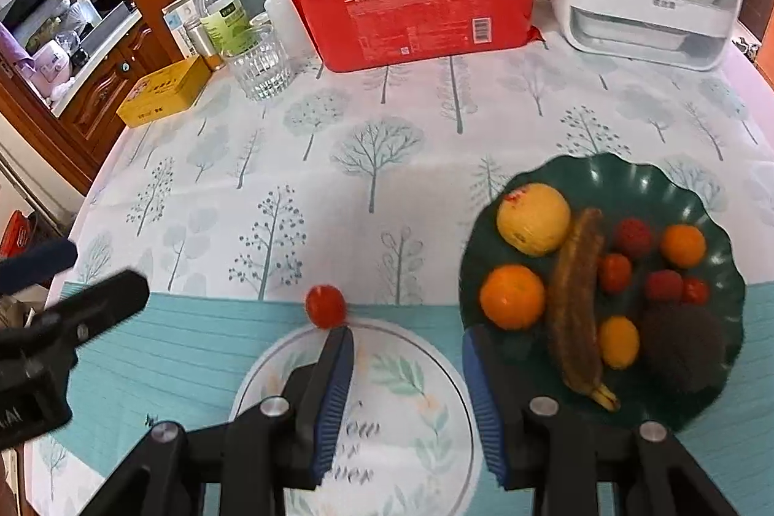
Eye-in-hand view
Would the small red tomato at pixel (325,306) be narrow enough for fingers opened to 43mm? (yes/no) yes
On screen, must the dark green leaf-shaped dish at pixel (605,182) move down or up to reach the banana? down
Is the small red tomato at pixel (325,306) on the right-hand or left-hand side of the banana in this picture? left
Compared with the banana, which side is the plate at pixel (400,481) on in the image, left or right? left
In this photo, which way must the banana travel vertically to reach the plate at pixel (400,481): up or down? down
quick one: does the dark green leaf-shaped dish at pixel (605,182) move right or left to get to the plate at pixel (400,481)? left
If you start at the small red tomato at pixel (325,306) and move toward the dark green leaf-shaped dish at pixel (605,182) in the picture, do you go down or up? up
